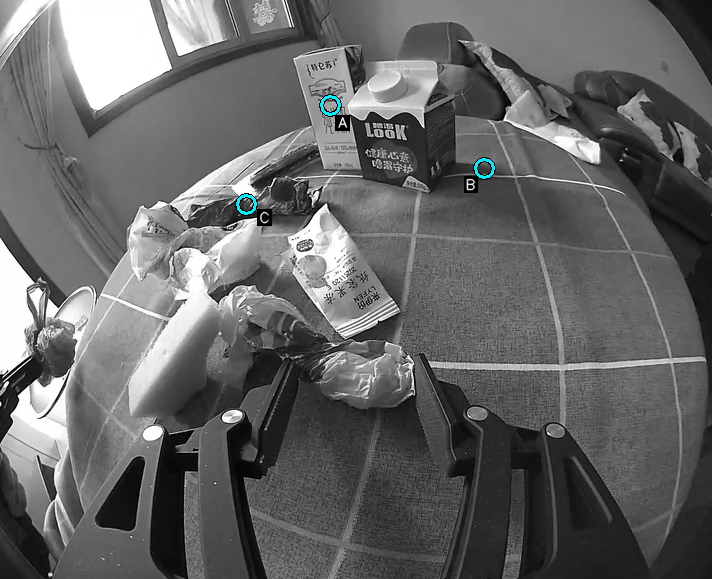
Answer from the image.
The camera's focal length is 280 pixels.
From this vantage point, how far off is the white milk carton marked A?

approx. 22.2 cm

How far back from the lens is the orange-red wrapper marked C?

approx. 24.5 cm

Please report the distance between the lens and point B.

approx. 23.1 cm

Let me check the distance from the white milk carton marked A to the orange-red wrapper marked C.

approx. 12.5 cm

